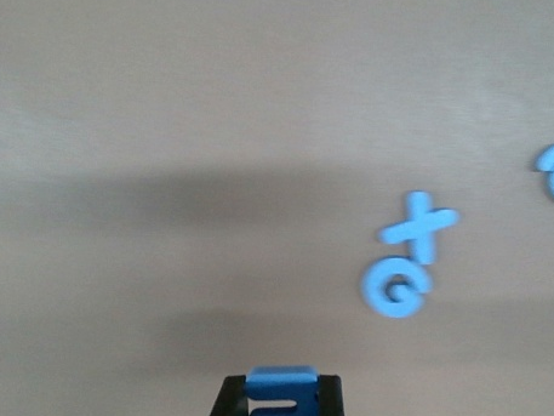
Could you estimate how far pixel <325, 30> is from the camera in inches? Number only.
9.3

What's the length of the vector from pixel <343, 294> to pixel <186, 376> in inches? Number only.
4.0

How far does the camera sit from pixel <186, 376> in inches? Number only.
10.4

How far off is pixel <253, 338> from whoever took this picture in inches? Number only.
10.1

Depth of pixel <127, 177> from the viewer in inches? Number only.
10.1

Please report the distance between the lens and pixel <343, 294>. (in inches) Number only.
9.8

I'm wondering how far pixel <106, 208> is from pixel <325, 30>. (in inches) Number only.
5.8

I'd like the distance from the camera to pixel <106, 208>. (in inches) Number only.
10.2

